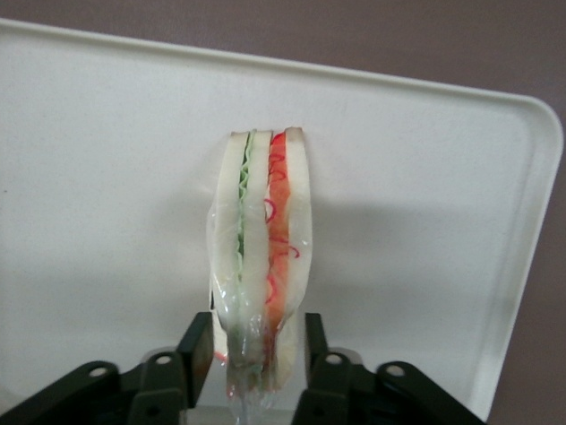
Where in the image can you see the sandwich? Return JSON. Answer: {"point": [261, 259]}
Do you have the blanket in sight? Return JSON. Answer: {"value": false}
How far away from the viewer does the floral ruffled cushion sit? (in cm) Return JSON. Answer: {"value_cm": null}
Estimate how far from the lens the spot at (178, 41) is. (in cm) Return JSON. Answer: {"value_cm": 21.0}
